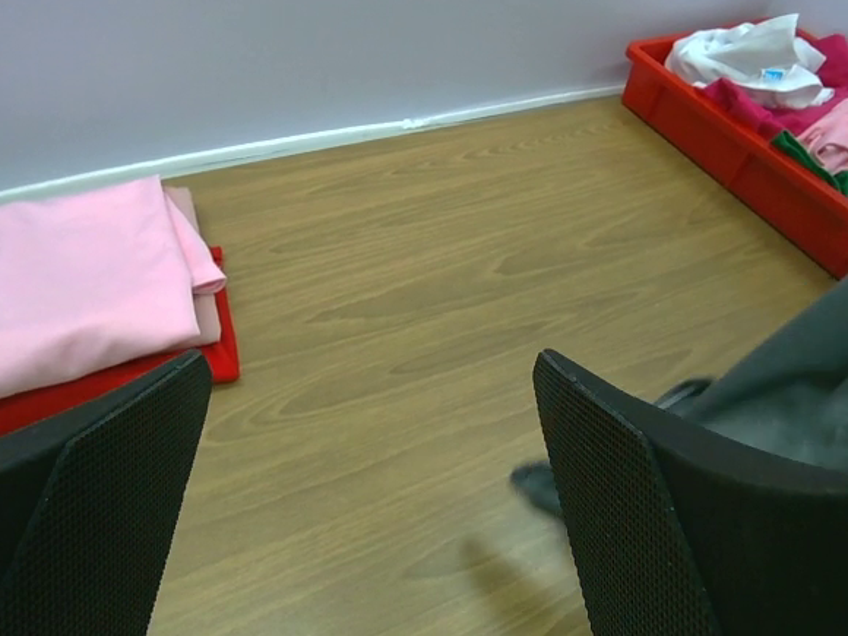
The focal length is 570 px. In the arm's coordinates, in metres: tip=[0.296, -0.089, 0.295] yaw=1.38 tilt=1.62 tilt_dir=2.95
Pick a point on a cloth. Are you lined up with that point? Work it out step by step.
Cloth: pixel (53, 291)
Going straight down, the gripper lands at: (353, 624)
Gap right in the image ~ -0.232 m
Gap up in the image ~ 0.199 m
Image right, in the arm's axes = (cos(yaw), sin(yaw)) = (cos(1.38), sin(1.38)) = (0.190, 0.982)
Image up, in the arm's axes = (-sin(yaw), cos(yaw)) = (-0.982, 0.190)
Move = gap right * image right + gap up * image up = -0.232 * (0.190, 0.982) + 0.199 * (-0.982, 0.190) = (-0.239, -0.190) m
Goal = tip + move = (0.296, -0.089) + (-0.239, -0.190) = (0.057, -0.279) m
Distance to move = sqrt((-0.239)**2 + (-0.190)**2) = 0.305 m
Lined up (within 0.02 m)? 0.305 >= 0.02, so no
